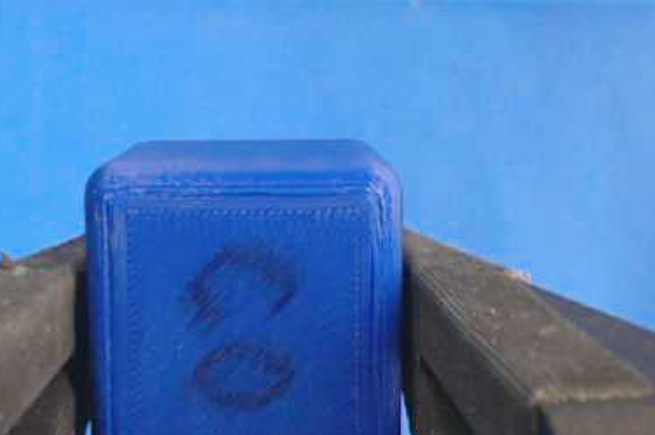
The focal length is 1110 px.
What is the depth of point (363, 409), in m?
0.13
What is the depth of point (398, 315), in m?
0.13
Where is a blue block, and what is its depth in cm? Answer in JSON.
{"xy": [244, 308], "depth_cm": 13.1}
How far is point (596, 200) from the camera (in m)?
0.31
